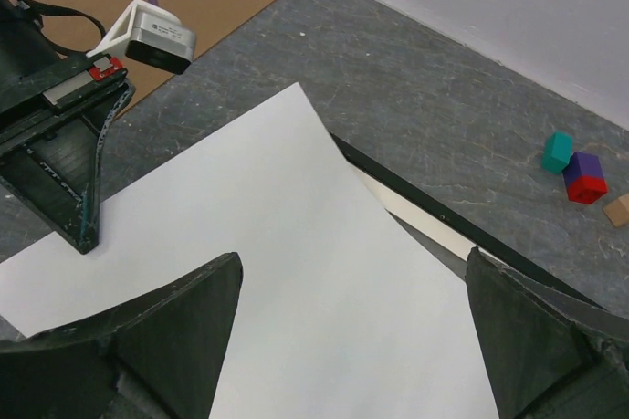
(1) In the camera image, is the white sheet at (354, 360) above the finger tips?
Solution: no
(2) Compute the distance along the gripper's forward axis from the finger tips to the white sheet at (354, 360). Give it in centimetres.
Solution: 5 centimetres
